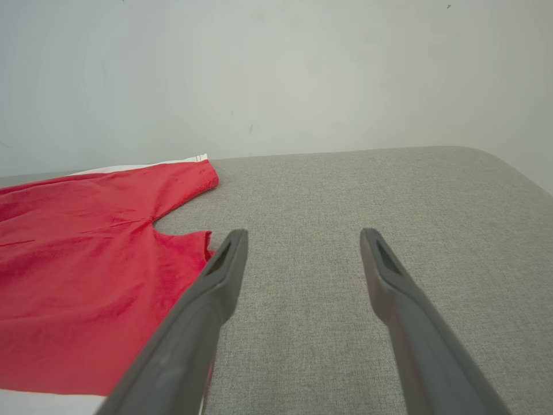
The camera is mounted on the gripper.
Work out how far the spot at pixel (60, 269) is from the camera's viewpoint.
roughly 0.262 m

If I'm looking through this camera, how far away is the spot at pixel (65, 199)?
roughly 0.342 m

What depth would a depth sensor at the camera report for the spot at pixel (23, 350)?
roughly 0.206 m

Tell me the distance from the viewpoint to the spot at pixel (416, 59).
roughly 0.496 m

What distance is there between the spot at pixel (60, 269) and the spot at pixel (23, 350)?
roughly 0.073 m

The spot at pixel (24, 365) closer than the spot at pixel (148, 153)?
yes

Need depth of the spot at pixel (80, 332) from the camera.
roughly 0.212 m

